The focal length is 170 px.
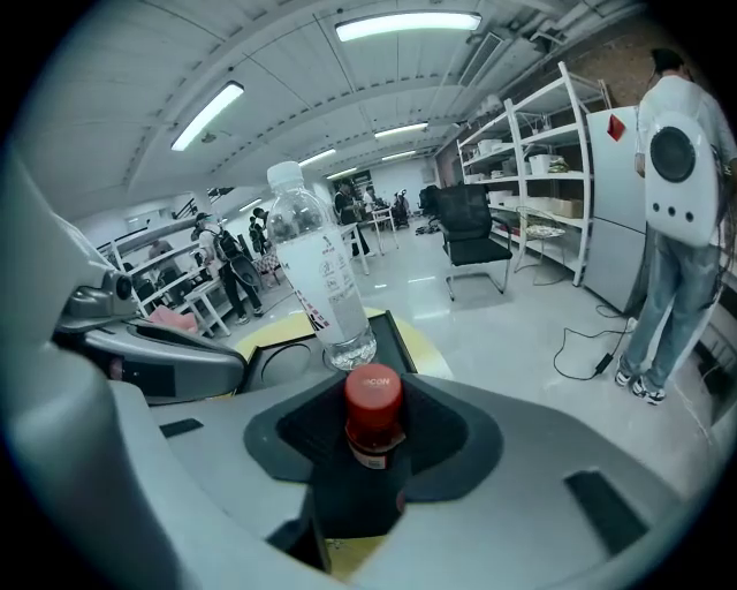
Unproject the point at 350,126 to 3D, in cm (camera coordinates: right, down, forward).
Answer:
(-46.7, -340.1, 286.4)

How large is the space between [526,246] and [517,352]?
1.666m

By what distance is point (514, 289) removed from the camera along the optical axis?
1.355 m

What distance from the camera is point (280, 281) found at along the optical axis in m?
3.485

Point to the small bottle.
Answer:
(373, 406)

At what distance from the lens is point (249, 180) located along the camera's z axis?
141.77 inches

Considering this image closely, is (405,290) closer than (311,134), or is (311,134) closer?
(405,290)

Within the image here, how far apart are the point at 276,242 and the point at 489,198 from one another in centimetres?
335.8

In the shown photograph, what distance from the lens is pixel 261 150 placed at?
2580mm

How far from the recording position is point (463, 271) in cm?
190.7

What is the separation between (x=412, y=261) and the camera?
260.0 centimetres

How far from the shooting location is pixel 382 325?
0.819 ft

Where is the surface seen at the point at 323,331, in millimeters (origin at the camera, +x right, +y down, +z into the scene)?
(-51, 45, 171)

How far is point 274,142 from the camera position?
2.502 meters

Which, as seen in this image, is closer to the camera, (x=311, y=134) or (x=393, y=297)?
(x=393, y=297)

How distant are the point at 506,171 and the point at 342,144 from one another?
383.0cm

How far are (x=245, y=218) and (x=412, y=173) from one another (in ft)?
18.296

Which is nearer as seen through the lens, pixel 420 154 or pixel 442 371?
pixel 442 371
